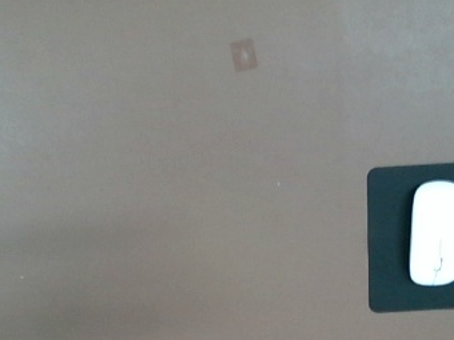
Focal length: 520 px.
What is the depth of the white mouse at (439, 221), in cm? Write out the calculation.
True span ~ 11.5 cm
Endpoints: (436, 286), (442, 180)
Span in pixels = sqrt((442 - 436)**2 + (286 - 180)**2) = 106 px
Distance = focal length * true span / span in pixels = 520 * 11.5 / 106 = 56.4 cm
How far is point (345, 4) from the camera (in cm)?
51.1
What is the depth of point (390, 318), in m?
0.58
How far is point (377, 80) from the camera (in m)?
0.53
